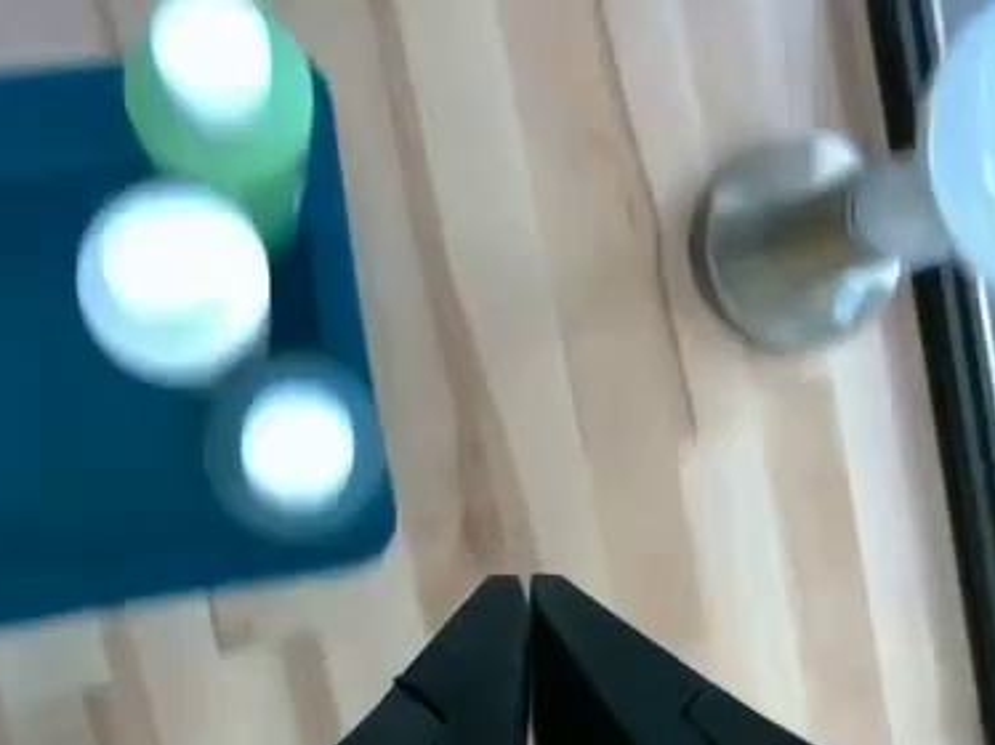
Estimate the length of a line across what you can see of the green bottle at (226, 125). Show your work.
True span ≈ 4.6 cm
Opposite edges: (134, 125), (312, 125)
Span in the image = 312 - 134 = 178 px
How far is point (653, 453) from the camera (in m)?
0.404
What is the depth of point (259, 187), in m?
0.241
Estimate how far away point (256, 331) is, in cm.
24.0
